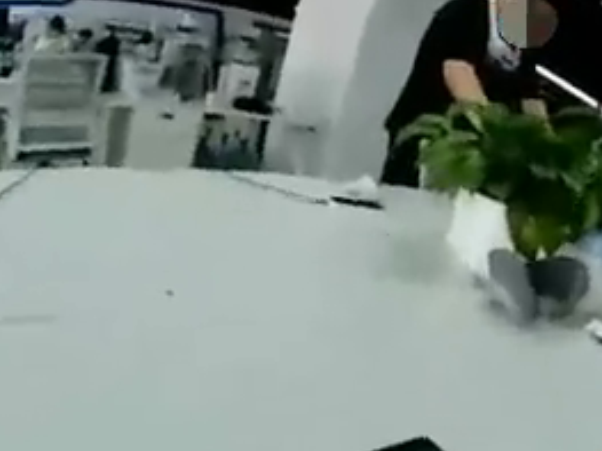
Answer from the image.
Prompt: distance camera the spot at x=369, y=17
Response: 286.1cm.

Prompt: Okay, the spot at x=188, y=291 versus the spot at x=19, y=133: which one's closer to the camera?
Response: The spot at x=188, y=291.

Prompt: Camera distance of the spot at x=188, y=268?
Response: 55.7cm.

Prompt: Checking: how far is the spot at x=406, y=268 from my camera right now?
Response: 69.8cm.

